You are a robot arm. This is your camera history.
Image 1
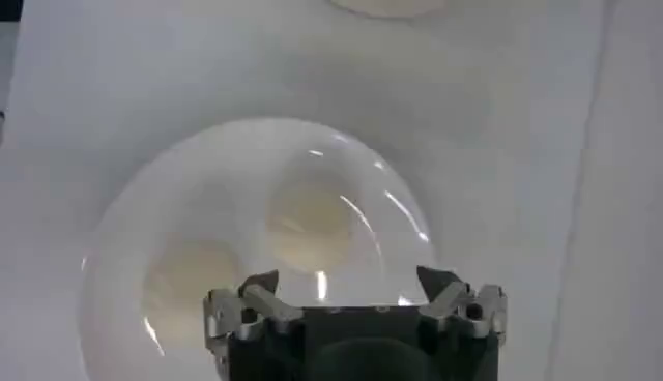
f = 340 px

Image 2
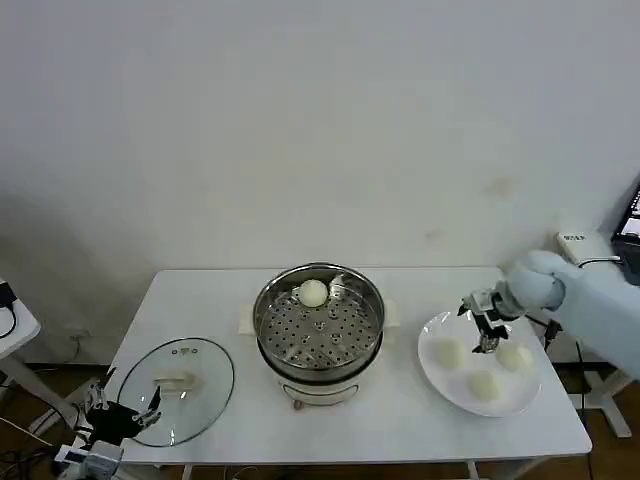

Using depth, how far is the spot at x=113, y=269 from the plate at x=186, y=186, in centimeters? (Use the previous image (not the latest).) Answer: 9
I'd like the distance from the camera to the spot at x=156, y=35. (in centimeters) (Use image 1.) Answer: 28
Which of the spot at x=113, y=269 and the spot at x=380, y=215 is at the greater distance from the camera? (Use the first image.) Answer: spot at x=380, y=215
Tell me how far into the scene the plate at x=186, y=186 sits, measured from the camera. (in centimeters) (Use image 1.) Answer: 28
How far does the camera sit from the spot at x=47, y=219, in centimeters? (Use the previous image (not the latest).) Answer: 26
